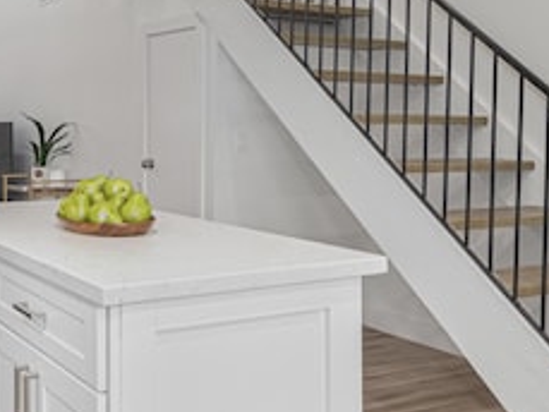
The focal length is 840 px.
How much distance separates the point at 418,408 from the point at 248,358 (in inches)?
87.0

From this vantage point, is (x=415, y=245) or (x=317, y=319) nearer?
(x=317, y=319)

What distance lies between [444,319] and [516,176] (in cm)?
88

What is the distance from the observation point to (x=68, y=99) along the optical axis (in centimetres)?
696

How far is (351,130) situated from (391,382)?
1.31 metres

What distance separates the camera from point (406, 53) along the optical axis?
4.79 metres

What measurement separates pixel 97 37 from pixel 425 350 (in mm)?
3407

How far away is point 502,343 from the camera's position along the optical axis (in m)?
3.18

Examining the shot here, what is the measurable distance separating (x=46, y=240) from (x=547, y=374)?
177cm

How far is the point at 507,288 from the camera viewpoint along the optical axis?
3.31 m

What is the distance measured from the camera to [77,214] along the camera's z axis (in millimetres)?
2372

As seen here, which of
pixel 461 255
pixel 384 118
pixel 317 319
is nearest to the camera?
pixel 317 319

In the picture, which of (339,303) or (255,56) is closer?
(339,303)

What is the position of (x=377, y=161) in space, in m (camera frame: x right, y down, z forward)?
(0.42, -0.20, 3.64)

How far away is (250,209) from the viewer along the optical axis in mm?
5364

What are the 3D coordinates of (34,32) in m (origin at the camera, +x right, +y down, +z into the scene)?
(-2.24, -1.62, 7.54)

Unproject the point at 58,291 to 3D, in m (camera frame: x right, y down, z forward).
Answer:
(-0.49, 0.19, 1.90)

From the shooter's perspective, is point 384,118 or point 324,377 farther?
point 384,118

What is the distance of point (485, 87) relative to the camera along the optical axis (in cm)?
453

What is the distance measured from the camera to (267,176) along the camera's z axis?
215 inches

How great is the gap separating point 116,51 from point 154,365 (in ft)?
15.5

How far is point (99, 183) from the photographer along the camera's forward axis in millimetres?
2463

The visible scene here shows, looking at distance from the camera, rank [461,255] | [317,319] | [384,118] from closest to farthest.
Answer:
[317,319] → [461,255] → [384,118]
